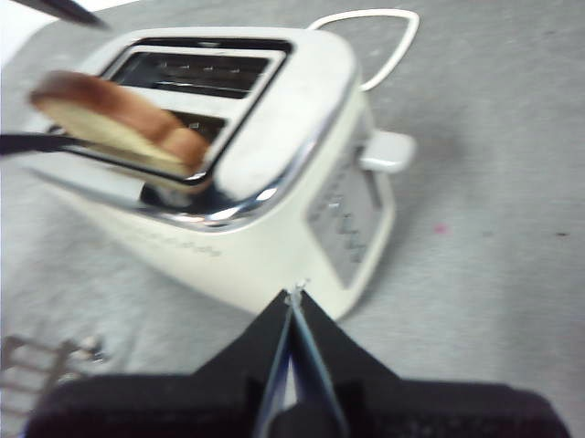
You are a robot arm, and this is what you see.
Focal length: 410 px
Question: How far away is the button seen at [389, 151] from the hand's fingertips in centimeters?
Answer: 14.9 centimetres.

